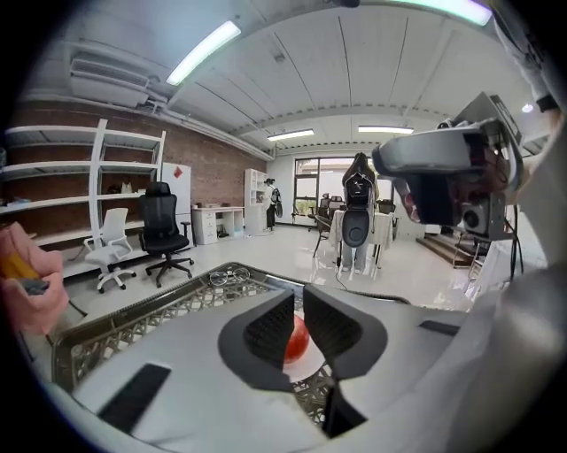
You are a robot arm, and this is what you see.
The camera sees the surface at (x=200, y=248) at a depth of 2.032 m.
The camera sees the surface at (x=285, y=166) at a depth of 4.135 m.
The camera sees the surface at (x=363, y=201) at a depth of 1.260 m.
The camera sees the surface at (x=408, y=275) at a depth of 1.350 m.
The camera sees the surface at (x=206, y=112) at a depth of 1.877 m.
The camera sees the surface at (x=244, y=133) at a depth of 2.656 m.
